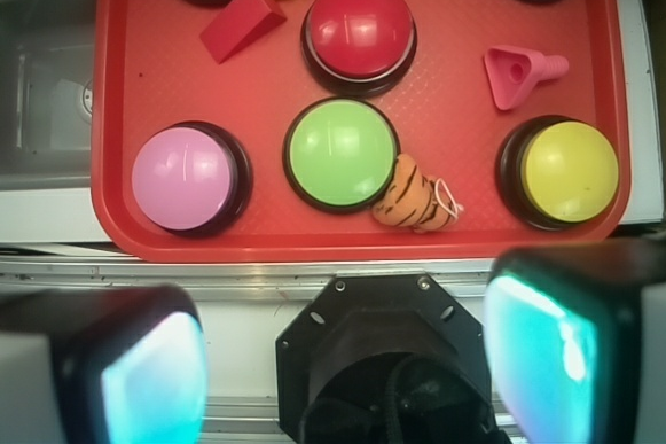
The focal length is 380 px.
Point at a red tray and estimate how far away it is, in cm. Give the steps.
Pixel: (158, 79)
Edge pixels: (95, 78), (623, 78)
Apparent span = 623 - 95 = 528 px
Actual span ≈ 40.9 cm
Distance from the camera = focal length × actual span / apparent span = 380 × 40.9 / 528 = 29.4 cm
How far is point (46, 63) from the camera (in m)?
0.297
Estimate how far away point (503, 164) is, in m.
0.284
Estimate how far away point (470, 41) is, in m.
0.298
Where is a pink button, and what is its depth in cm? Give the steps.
Pixel: (360, 24)
Edge pixels: (316, 50), (406, 4)
Apparent span = √((406 - 316)² + (50 - 4)²) = 101 px
Actual span ≈ 7.2 cm
Distance from the camera = focal length × actual span / apparent span = 380 × 7.2 / 101 = 27.1 cm
